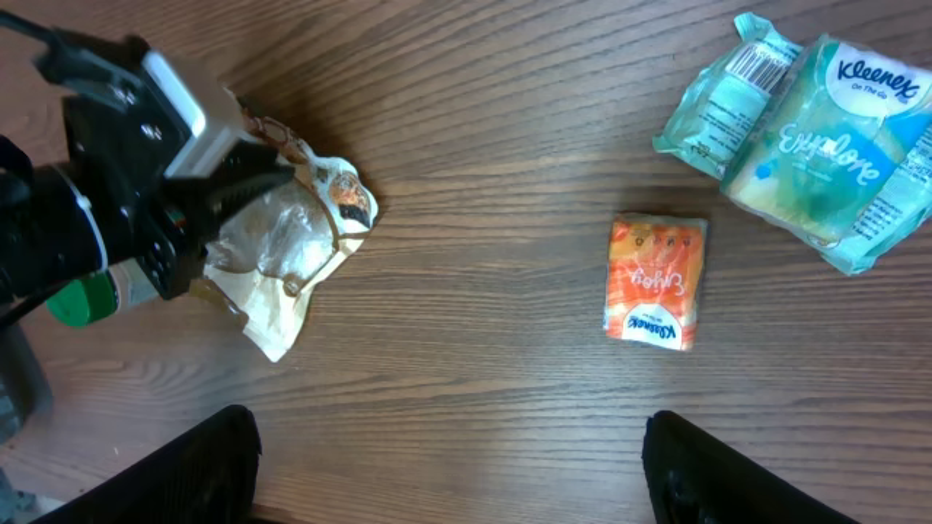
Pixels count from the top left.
How far ahead along the tool axis is the green packet at pixel [725, 96] from the TCP?
approximately 0.175 metres
What's the camera's distance to the barcode label?
approximately 0.226 metres
For the barcode label, give the up-or-down offset from the gripper's boresight in the wrist image.
up: 0.062 metres
which direction should the robot hand go, and how much, to face the green packet at pixel [725, 96] straight on
right: 0.130 metres / up: 0.048 metres
side-to-side offset of the barcode label from fingertips
right: 0.140 metres
